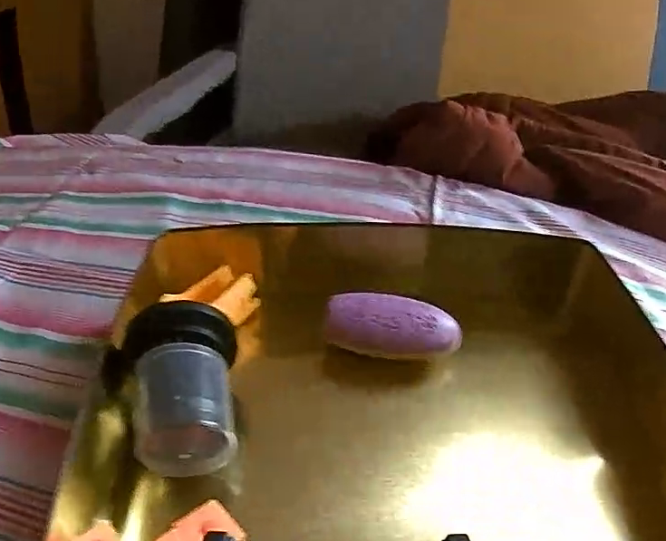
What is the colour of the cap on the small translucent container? Black
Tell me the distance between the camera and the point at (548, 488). about 242mm
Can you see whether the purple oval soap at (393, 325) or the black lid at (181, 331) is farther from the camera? the purple oval soap
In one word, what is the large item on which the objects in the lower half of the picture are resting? Tray
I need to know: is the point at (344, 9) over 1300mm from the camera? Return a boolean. false
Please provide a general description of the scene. A shiny gold tray rests on a striped cloth and holds a purple oval object, a small translucent container with a black cap, and some orange pieces. A reddish-brown fabric lies in a heap behind the tray on the right. The background includes grey and yellowish surfaces.
